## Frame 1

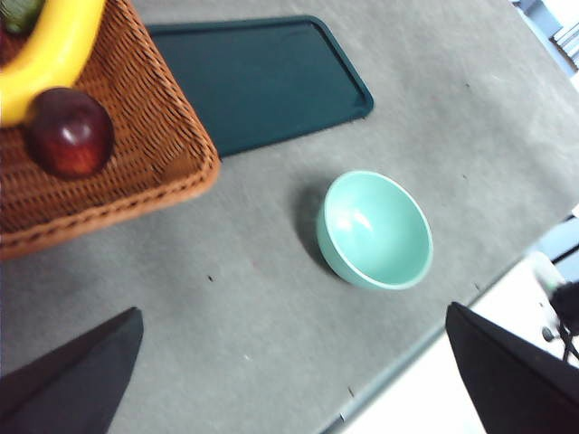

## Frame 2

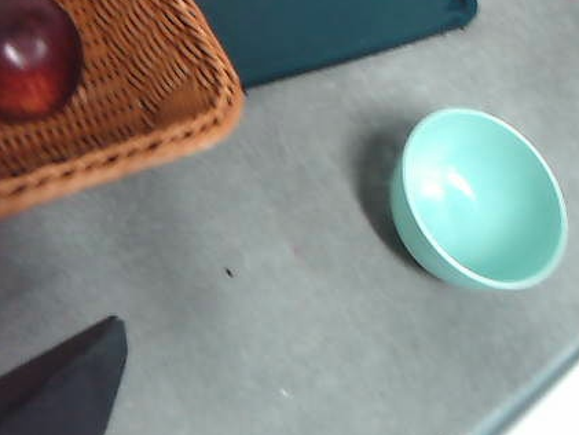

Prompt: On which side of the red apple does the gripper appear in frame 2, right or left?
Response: right

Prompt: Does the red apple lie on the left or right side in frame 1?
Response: left

